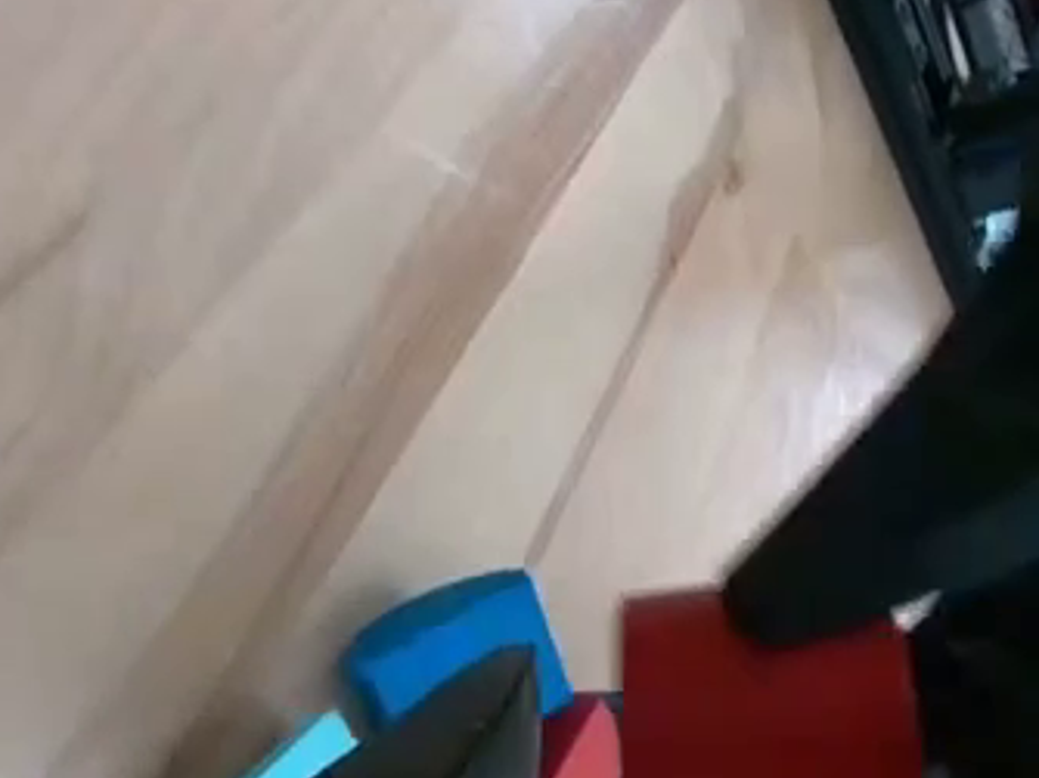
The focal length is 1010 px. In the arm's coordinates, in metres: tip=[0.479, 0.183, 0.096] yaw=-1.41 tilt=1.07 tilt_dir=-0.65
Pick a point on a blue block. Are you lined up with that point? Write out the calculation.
Blue block: at (476, 615)
Going straight down, the gripper lands at: (725, 677)
Gap right in the picture: about 0.041 m, ignoring height (the point only appears left of the landing spot because of the viewpoint)
Gap up in the picture: about 0.023 m
Picture right, in the arm's axes = (cos(yaw), sin(yaw)) = (cos(-1.41), sin(-1.41)) = (0.160, -0.987)
Picture up, in the arm's axes = (-sin(yaw), cos(yaw)) = (0.987, 0.160)
Move = gap right * picture right + gap up * picture up = 0.041 * (0.160, -0.987) + 0.023 * (0.987, 0.160) = (0.029, -0.037) m
New position = tip + move = (0.479, 0.183) + (0.029, -0.037) = (0.508, 0.146) m
Distance to move = sqrt(0.029^2 + (-0.037)^2) = 0.047 m
Lined up (within 0.02 m)? 0.047 >= 0.02, so no
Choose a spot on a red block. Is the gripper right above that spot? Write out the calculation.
Red block: at (770, 733)
Going straight down, the gripper lands at: (725, 677)
Gap right in the picture: about -0.005 m, ignoring height (the point only appears right of the landing spot because of the viewpoint)
Gap up in the picture: about -0.006 m
Picture right, in the arm's axes = (cos(yaw), sin(yaw)) = (cos(-1.41), sin(-1.41)) = (0.160, -0.987)
Picture up, in the arm's axes = (-sin(yaw), cos(yaw)) = (0.987, 0.160)
Move = gap right * picture right + gap up * picture up = -0.005 * (0.160, -0.987) + (-0.006) * (0.987, 0.160) = (-0.007, 0.004) m
New position = tip + move = (0.479, 0.183) + (-0.007, 0.004) = (0.472, 0.187) m
Distance to move = sqrt((-0.007)^2 + 0.004^2) = 0.008 m
Lined up (within 0.02 m)? 0.008 < 0.02, so yes
